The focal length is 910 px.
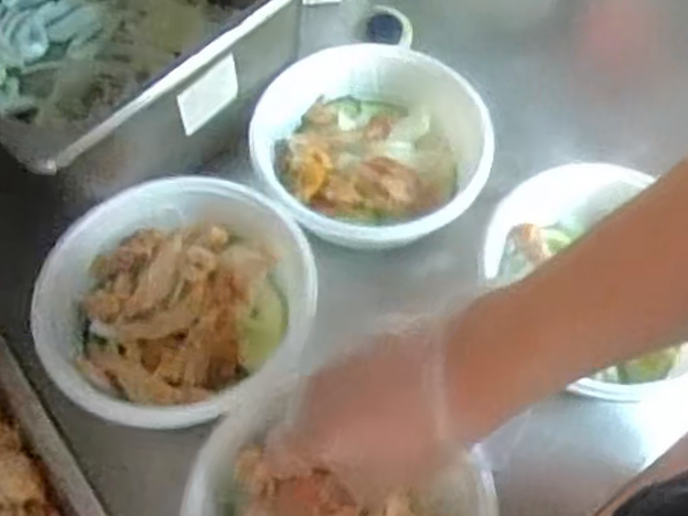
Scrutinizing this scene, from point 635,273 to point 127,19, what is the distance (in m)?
0.52

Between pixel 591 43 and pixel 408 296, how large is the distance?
0.988 feet

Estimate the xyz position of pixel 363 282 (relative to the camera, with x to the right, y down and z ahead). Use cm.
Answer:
(1.4, 1.7, 66.1)

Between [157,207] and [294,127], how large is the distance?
0.13 meters

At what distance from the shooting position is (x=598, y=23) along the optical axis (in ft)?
2.59

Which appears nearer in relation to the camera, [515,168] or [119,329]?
[119,329]

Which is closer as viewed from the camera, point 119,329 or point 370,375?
point 370,375

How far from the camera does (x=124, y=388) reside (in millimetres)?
582

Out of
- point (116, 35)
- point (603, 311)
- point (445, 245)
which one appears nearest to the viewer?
point (603, 311)

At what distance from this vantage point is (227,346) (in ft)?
1.93

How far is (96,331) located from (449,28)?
394 millimetres

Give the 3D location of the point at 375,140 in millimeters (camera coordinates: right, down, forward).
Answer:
(24, -87, 673)

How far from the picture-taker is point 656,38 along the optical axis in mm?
780

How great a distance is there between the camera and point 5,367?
22.78 inches

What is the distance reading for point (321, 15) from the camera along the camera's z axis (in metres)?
0.77

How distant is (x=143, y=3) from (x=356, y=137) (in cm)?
23.0

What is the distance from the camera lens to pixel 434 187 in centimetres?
66.6

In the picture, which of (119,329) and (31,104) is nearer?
(119,329)

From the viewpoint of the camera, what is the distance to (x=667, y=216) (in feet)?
1.27

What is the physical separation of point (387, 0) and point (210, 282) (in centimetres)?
32.2

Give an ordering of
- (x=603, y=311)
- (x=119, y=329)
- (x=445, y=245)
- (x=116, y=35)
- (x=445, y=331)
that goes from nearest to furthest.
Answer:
(x=603, y=311) → (x=445, y=331) → (x=119, y=329) → (x=445, y=245) → (x=116, y=35)

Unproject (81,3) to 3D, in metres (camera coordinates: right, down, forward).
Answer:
(-0.218, -0.212, 0.765)

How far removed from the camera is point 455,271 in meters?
0.66
